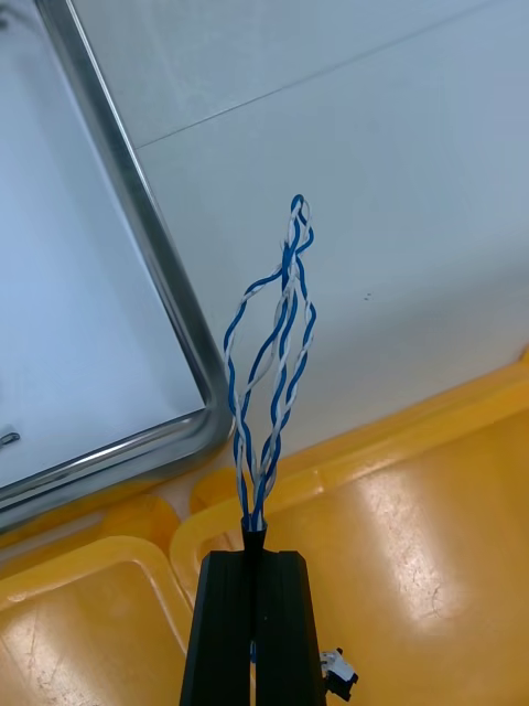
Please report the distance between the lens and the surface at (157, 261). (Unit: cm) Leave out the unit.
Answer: 24.9
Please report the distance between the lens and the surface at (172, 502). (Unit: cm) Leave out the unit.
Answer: 29.6
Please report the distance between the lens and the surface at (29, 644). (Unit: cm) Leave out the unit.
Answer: 30.2
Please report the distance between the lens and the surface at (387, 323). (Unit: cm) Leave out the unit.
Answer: 29.1
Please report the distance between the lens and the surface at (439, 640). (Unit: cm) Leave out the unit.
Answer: 32.6
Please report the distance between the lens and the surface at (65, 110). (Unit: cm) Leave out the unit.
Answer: 25.6
